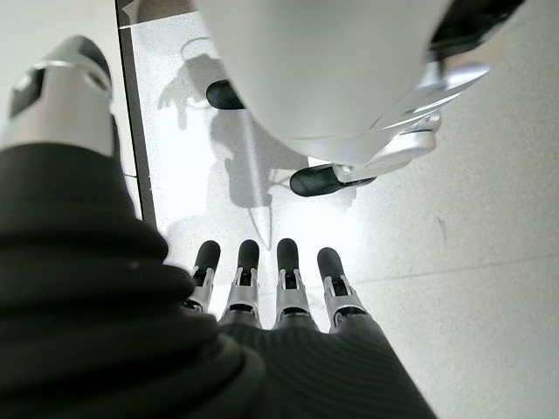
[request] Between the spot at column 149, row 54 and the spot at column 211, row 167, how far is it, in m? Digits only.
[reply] 0.288
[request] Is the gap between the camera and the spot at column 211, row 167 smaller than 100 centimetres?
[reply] Yep.
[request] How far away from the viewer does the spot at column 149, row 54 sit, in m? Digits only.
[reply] 0.580
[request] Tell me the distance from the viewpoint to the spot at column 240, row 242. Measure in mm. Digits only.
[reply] 569
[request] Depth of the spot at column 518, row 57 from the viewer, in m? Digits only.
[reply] 0.521
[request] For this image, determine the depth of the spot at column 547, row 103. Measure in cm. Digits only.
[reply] 51.3
